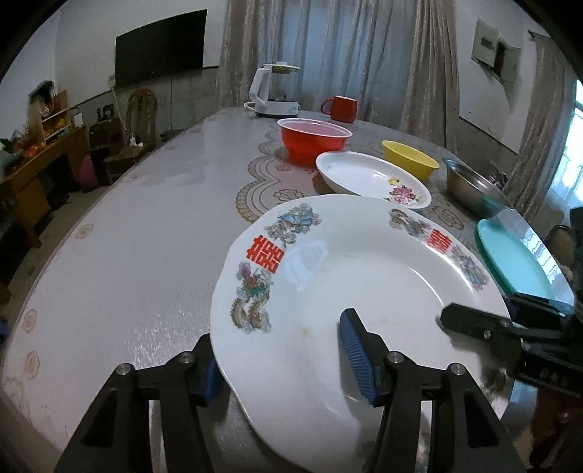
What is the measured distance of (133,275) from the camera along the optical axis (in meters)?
0.143

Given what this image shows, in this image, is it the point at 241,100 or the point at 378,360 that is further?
the point at 241,100

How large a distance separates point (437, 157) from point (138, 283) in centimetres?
79.0

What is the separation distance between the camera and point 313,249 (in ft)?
0.510

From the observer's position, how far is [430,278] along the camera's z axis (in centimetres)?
15.4

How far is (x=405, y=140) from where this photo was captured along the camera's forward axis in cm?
61.4

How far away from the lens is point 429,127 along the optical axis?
1.372 meters

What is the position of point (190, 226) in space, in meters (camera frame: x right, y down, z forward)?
(-0.091, -0.025, 0.190)

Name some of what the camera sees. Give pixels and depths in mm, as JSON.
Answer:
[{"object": "rose-printed plate", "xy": [368, 178], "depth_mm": 293}, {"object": "dragon-and-phoenix plate", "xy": [364, 284], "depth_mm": 151}]

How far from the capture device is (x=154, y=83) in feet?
4.425

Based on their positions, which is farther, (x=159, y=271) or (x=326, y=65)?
(x=326, y=65)

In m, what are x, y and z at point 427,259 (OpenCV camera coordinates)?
(0.113, 0.005, 0.159)

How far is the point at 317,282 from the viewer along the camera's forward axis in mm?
146

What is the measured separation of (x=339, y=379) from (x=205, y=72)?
220.4 cm

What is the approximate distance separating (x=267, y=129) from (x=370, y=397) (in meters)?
0.532

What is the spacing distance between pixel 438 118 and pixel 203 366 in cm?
212.9

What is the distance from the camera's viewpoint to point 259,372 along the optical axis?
81 mm

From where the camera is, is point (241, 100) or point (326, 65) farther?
point (241, 100)
